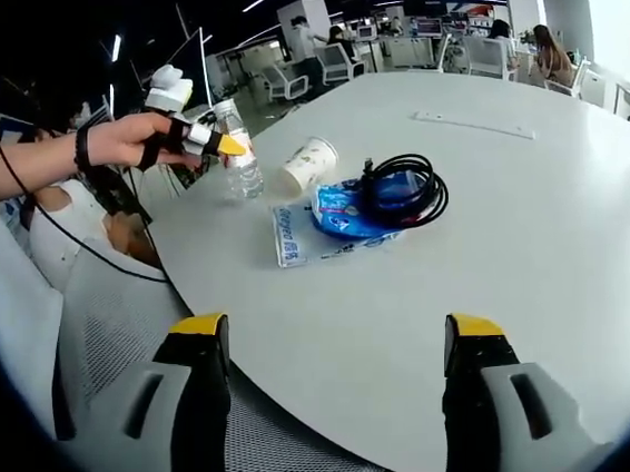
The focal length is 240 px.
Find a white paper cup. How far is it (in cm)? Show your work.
Location: (317, 157)
Opposite edges: (294, 154), (319, 179)
Apparent size = sqrt((319 - 294)**2 + (179 - 154)**2) = 35 px
Real size ~ 5.6 cm
Depth = focal length * real size / apparent size = 240 * 5.6 / 35 = 38.4 cm
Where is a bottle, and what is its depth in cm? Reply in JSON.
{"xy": [242, 168], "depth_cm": 35.4}
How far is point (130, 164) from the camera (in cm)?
23.5
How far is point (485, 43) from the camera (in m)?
1.450
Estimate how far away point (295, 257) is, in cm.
26.3
